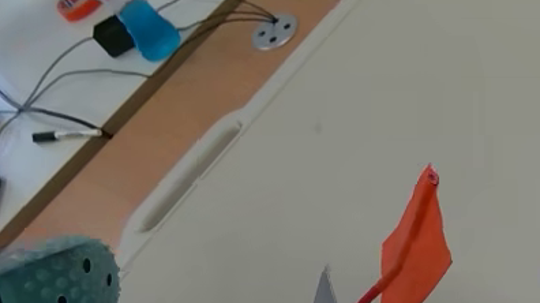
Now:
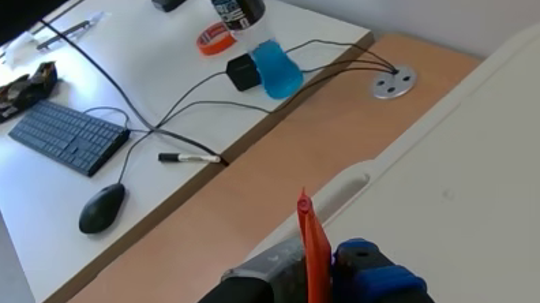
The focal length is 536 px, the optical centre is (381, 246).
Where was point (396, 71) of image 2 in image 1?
[275, 20]
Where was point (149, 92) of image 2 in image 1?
[11, 67]
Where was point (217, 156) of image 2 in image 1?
[98, 129]
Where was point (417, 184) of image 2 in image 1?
[290, 125]
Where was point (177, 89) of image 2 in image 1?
[43, 62]
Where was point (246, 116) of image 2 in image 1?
[123, 83]
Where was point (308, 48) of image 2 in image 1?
[182, 3]
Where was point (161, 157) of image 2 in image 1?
[36, 138]
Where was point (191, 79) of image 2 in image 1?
[57, 50]
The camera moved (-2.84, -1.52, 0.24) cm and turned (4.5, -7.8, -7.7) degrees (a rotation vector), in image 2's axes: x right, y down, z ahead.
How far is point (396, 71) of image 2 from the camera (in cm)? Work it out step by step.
Same point in image 1: (275, 20)
Lens distortion: small
With the camera's turn undone = (275, 20) rotated by (-4.5, 7.8, 7.7) degrees = (378, 64)
Shift in x = 378 - 396 = -18 px
Pixels from centre = 378 - 381 = -3 px
Depth = (focal length * move right - pixels from centre * move ahead) / shift = (536 * (-2.84) - (-3) * 0.24) / (-18) = (-1522.24 - (-0.72)) / (-18) = -1521.52 / (-18) = 84.5 cm
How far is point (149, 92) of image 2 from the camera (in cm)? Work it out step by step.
Same point in image 1: (11, 67)
Lens distortion: too large to triangulate
Depth by eye ~ 107.4 cm
